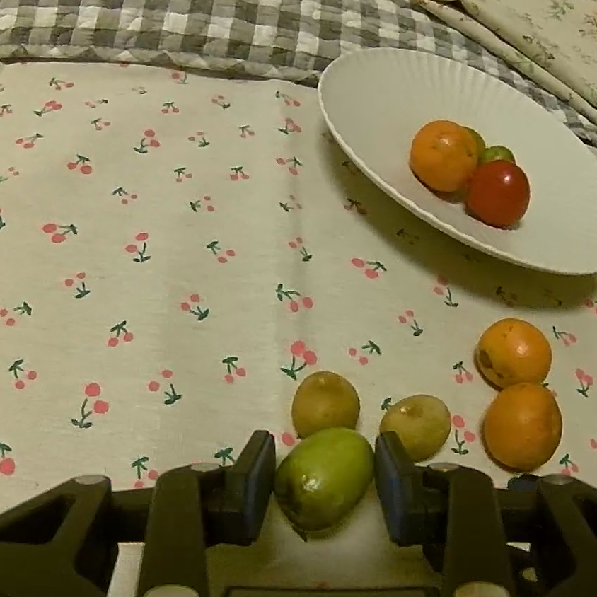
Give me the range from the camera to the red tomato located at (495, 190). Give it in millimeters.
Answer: 277 mm
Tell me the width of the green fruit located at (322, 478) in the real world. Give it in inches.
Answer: 1.3 in
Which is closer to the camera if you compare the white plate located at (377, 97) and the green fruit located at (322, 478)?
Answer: The green fruit
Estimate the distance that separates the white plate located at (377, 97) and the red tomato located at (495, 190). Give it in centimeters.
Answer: 10.3 cm
